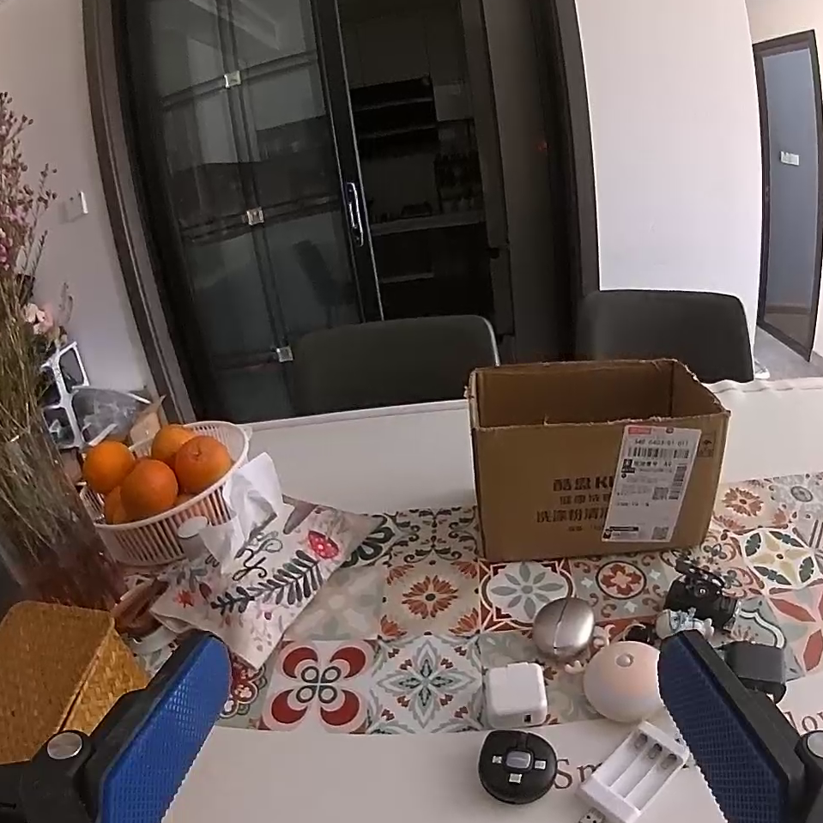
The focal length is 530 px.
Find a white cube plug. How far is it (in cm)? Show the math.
Position in the image: (515, 695)
Edge pixels: (482, 697), (547, 695)
Span in pixels = √((547 - 482)² + (697 - 695)²) = 65 px
Physical span ≈ 4.8 cm
Depth = focal length × physical span / span in pixels = 530 × 4.8 / 65 = 39.1 cm
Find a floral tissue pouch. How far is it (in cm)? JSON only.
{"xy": [270, 565], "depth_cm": 47.6}
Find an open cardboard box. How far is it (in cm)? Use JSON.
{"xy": [596, 462], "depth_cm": 45.5}
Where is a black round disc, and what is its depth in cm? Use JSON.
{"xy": [517, 766], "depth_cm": 32.1}
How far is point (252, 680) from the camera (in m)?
0.436
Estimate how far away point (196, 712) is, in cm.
9.3
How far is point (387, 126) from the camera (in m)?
1.469
